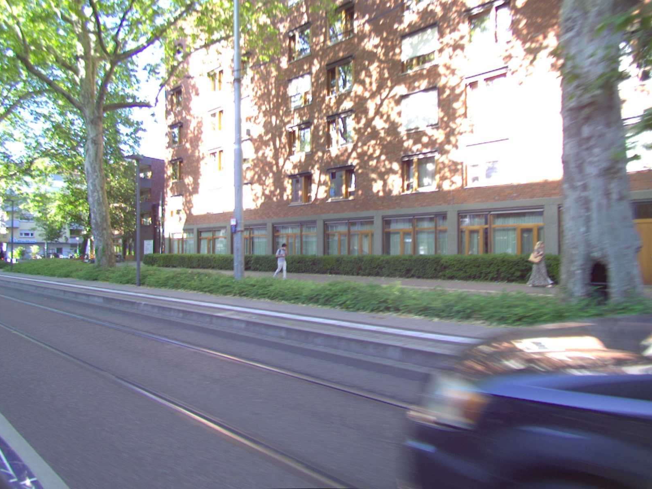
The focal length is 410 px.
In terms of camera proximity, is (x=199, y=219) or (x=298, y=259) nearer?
(x=298, y=259)

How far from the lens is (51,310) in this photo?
11101mm

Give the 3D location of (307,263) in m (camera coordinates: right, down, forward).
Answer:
(-1.01, 1.01, 22.57)

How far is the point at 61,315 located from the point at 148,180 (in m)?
47.9

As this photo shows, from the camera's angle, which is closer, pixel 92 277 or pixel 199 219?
pixel 92 277

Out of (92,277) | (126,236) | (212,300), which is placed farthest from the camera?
(126,236)

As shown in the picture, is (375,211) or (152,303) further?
(375,211)

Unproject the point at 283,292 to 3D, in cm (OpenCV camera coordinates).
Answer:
(-103, 113, 979)

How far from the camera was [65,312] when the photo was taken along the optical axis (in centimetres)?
1049

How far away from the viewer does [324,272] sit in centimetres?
2177

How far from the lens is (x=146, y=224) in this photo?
54.6 meters

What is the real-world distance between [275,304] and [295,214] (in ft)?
54.3

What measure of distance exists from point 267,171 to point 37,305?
17473 mm

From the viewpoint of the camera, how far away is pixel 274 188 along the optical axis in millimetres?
27040

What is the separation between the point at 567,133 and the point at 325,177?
1820cm

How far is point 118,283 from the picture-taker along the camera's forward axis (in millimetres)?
15615

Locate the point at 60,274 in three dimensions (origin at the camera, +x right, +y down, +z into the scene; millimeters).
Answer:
(-13168, 1441, 19911)

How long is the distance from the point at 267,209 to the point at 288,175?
2.89 metres

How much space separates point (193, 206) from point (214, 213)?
2.91 m

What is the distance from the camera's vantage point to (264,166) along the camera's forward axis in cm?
2743

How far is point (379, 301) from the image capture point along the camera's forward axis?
7.99m

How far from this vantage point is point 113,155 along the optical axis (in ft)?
127

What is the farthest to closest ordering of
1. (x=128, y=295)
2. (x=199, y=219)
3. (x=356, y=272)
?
(x=199, y=219) > (x=356, y=272) > (x=128, y=295)
